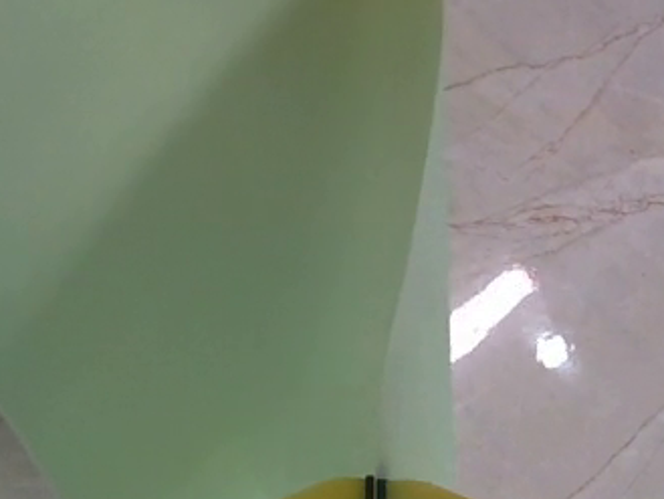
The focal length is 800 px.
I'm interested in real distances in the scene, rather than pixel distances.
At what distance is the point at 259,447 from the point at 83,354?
34 millimetres

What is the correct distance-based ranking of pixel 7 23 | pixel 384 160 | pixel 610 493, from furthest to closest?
1. pixel 610 493
2. pixel 384 160
3. pixel 7 23

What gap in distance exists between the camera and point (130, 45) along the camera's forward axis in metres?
0.123

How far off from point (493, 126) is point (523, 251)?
25 mm

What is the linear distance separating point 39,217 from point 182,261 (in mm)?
23

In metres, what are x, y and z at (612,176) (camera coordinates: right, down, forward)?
(0.056, -0.015, 0.156)

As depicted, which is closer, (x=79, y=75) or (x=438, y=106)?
(x=79, y=75)

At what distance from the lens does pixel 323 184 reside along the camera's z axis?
0.447 feet

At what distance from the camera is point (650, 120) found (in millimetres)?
158

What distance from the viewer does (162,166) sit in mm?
127

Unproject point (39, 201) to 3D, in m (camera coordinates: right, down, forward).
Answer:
(-0.044, -0.007, 0.121)

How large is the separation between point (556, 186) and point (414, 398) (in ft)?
0.161

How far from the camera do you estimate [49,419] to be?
12.4 centimetres

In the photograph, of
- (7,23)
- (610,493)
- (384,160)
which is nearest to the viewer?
(7,23)

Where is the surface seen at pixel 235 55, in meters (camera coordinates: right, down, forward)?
(-0.016, -0.032, 0.129)

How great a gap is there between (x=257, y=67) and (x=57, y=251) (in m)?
0.043

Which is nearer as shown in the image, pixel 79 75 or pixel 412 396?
pixel 79 75

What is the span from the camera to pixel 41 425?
0.124m

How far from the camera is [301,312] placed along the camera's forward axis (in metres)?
0.137

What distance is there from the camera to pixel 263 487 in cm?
13.8

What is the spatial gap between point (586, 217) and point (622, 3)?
0.143ft

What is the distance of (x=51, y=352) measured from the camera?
0.124m

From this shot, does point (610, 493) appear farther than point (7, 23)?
Yes
